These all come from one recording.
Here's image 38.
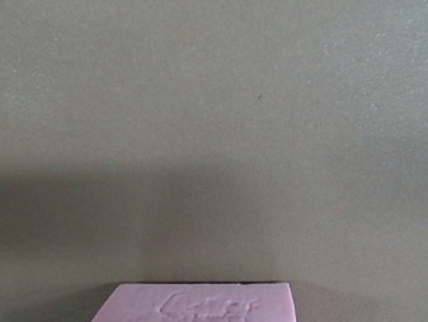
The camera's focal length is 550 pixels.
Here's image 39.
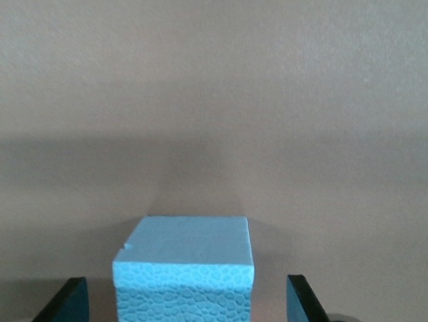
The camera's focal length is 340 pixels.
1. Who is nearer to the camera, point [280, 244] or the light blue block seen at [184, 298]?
The light blue block seen at [184, 298], it seems.
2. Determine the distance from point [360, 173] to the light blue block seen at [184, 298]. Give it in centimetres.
Just about 11.6 centimetres.
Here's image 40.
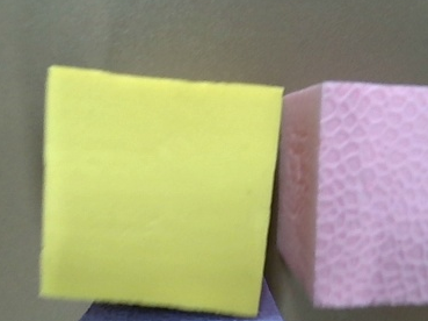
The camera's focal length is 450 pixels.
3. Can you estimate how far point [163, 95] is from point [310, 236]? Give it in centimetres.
Approximately 5.4 centimetres.
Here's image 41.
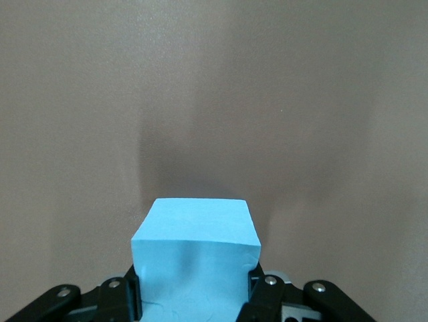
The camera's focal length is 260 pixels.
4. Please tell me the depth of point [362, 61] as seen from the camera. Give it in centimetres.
It's roughly 16.0 centimetres from the lens.
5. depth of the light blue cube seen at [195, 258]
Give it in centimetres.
It's about 11.9 centimetres away.
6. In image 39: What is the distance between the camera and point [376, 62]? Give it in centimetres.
Approximately 17.7 centimetres.
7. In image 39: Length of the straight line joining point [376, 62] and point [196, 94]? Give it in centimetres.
About 9.6 centimetres apart.
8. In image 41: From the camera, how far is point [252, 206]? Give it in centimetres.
Looks like 17.7 centimetres.
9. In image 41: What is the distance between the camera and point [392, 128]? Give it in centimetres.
Roughly 16.9 centimetres from the viewpoint.
